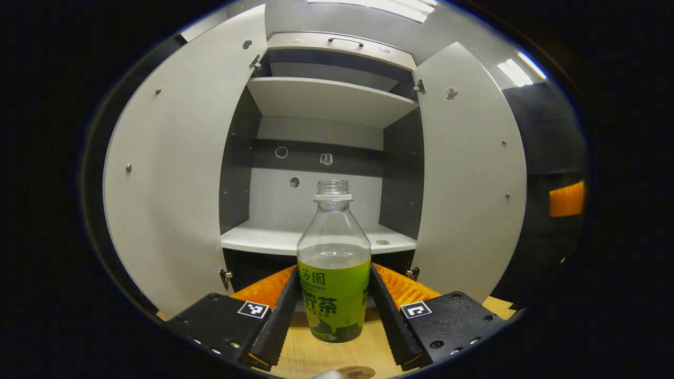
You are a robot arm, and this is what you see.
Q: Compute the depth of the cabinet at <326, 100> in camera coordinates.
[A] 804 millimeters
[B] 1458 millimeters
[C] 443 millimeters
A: C
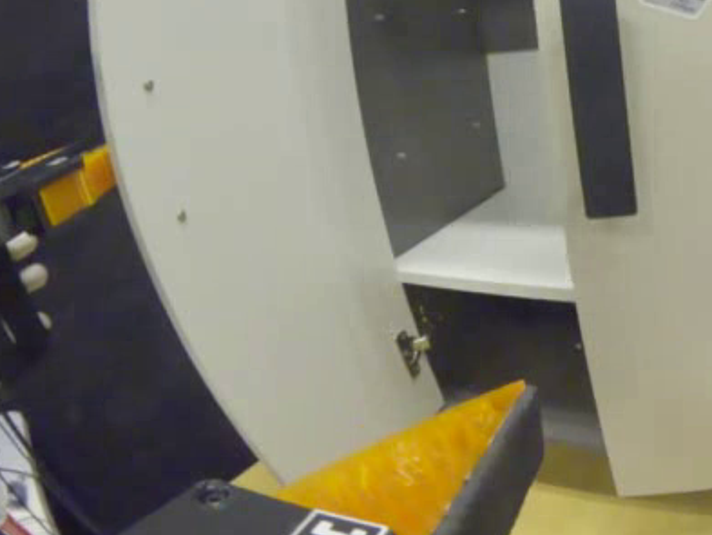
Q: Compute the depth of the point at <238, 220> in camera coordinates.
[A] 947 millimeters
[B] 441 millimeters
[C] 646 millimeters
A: B
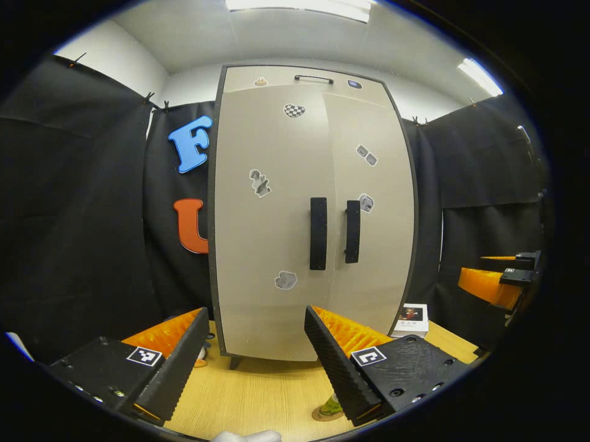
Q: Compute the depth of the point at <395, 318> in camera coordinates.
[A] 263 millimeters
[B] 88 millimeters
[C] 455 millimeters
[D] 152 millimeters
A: C
